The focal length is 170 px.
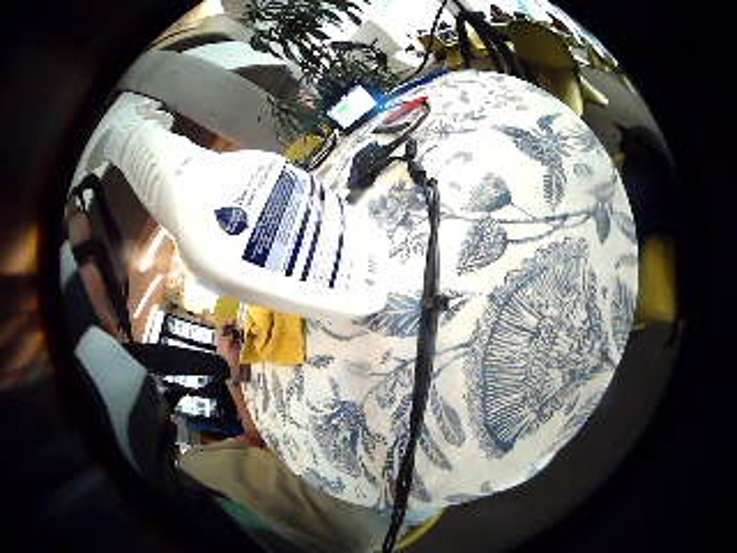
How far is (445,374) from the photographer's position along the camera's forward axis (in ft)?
0.31

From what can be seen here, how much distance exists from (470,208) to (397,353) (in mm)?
122

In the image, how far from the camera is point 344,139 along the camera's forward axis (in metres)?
0.36

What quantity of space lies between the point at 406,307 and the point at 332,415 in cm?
12.9

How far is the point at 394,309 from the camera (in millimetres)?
135

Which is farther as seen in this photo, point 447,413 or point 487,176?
point 487,176

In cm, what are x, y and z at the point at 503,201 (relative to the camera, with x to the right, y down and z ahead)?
(9.3, -4.7, 10.2)

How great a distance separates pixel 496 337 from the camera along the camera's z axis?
83 mm

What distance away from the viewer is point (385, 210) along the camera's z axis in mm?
177

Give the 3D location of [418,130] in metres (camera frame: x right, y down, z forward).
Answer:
(0.059, -0.184, 0.192)

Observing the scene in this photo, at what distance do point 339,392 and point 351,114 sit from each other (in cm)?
51.5

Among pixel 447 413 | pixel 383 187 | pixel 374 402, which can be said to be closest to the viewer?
pixel 447 413

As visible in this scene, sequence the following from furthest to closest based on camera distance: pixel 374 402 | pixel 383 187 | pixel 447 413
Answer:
pixel 383 187 > pixel 374 402 > pixel 447 413

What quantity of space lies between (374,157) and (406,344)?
226 millimetres

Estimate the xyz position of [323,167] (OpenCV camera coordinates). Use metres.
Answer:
(-0.120, -0.236, 0.368)

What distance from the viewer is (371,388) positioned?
0.12 m

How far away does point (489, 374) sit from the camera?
7.8cm

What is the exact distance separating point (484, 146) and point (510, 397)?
195 millimetres

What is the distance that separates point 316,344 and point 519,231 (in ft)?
0.69

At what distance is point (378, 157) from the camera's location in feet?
0.68

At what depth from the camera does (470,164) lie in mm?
127

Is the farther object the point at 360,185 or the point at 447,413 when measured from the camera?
the point at 360,185
